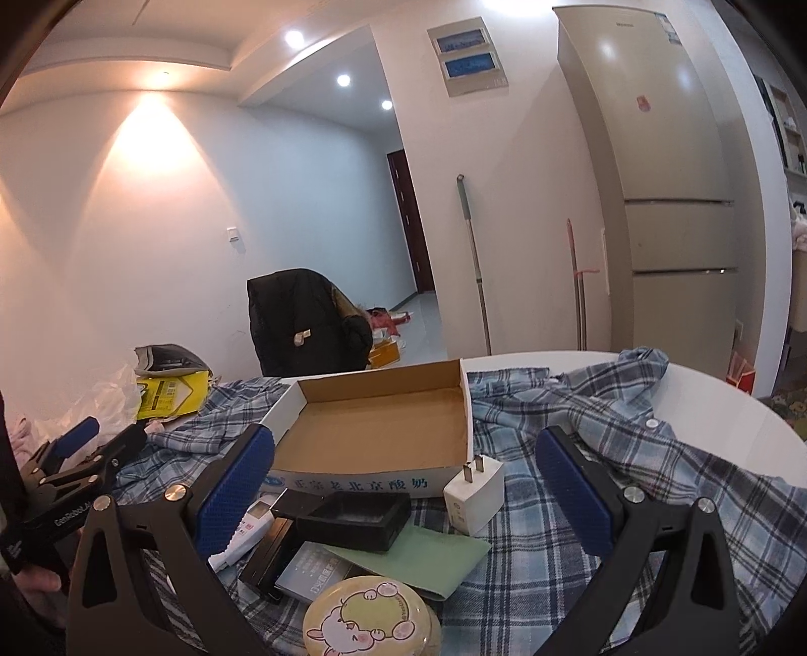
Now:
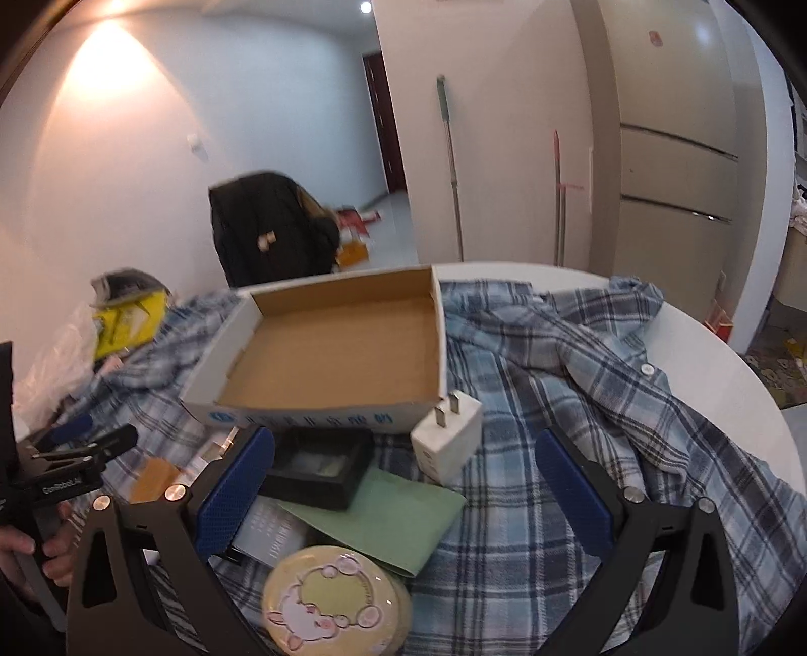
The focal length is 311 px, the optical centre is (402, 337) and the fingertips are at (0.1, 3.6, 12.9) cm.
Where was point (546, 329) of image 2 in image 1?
[560, 404]
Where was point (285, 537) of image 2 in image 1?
[327, 576]
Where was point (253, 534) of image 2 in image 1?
[296, 574]
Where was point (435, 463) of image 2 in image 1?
[464, 513]
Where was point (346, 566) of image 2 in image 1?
[386, 589]
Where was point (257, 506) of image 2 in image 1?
[303, 552]
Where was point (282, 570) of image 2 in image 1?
[324, 597]
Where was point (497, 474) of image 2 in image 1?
[519, 525]
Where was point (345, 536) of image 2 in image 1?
[384, 571]
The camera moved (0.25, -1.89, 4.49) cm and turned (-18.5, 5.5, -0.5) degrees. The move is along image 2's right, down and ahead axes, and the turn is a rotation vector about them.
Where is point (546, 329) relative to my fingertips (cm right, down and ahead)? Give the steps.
Match in image 1: (560, 404)
Lens distortion: too large to triangulate
Estimated depth ≈ 24.7 cm
Right of the camera ≈ 12.4 cm
Down from the camera ≈ -0.6 cm
From the fingertips = (right, down, depth) - fingertips = (12.4, -0.6, 24.7) - (0.1, 3.6, 12.9) = (12.3, -4.2, 11.8) cm
Is that point where the fingertips would close? no
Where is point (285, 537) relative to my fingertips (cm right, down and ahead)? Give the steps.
Match in image 1: (327, 576)
Lens distortion: too large to triangulate
Estimated depth ≈ 15.2 cm
Right of the camera ≈ -7.2 cm
Down from the camera ≈ 12.3 cm
From the fingertips = (right, down, depth) - fingertips = (-7.2, 12.3, 15.2) - (0.1, 3.6, 12.9) = (-7.3, 8.7, 2.3) cm
Is that point where the fingertips would close? no
